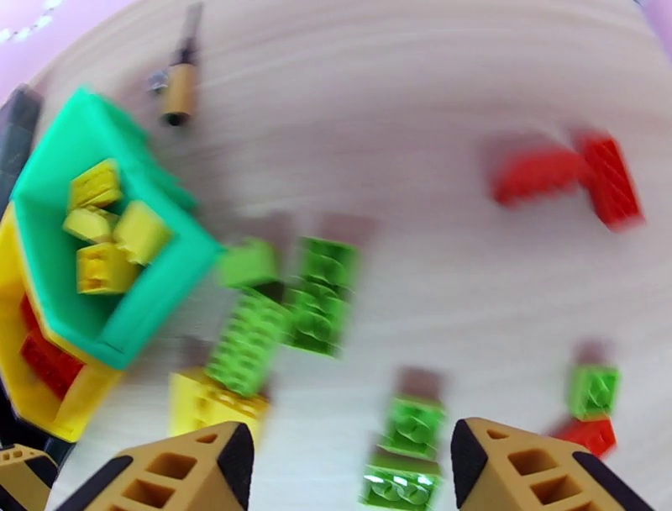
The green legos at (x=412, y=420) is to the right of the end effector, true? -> Yep
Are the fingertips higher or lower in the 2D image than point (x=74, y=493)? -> Higher
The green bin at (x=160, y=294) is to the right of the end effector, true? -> Nope
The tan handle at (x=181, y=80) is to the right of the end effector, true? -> Nope
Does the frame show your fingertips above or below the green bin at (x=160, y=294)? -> Below
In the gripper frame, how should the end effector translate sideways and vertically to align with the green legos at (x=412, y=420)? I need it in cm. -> 3.5 centimetres right / 7.9 centimetres down
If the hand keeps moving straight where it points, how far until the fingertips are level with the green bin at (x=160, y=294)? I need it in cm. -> 10.7 centimetres
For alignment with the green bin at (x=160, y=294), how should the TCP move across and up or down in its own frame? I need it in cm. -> 11.6 centimetres left / 2.1 centimetres down
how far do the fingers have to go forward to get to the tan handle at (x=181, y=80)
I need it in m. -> 0.218 metres
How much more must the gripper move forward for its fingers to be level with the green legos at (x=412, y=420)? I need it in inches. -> 2.6 inches
